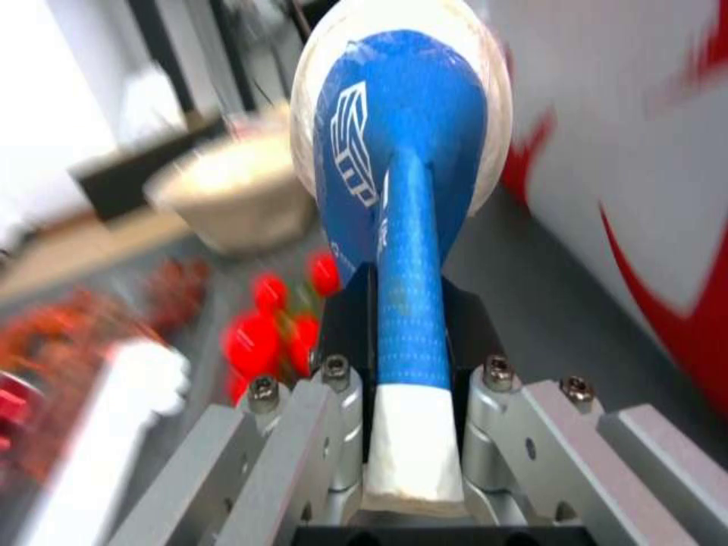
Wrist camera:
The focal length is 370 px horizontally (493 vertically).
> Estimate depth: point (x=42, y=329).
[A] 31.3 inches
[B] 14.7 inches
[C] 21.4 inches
B
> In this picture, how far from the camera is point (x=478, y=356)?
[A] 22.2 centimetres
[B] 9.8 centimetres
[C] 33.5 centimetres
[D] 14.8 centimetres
B
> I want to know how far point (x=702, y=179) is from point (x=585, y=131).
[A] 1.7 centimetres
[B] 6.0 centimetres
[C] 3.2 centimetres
B
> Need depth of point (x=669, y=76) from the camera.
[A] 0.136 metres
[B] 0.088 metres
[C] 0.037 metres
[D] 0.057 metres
A
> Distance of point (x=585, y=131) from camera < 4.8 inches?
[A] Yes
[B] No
B
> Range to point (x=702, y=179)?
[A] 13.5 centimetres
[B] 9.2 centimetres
A
